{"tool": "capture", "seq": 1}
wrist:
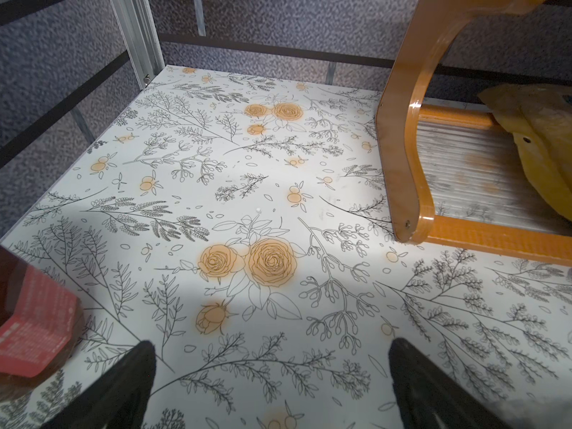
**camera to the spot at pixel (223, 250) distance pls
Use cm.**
18.5

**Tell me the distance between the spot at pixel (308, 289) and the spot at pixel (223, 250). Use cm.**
7.0

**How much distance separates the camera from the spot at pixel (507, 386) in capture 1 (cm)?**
15.4

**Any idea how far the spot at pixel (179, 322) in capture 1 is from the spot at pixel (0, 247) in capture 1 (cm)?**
9.4

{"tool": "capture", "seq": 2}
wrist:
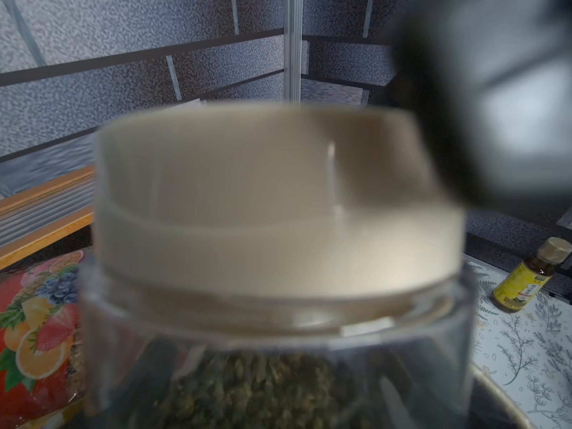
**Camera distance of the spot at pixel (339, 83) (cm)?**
62.6

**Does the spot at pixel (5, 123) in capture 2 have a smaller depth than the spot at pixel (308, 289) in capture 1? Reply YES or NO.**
NO

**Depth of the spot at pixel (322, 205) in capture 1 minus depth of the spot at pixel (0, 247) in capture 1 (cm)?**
12.4

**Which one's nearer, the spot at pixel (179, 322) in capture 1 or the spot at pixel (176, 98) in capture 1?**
spot at pixel (179, 322) in capture 1

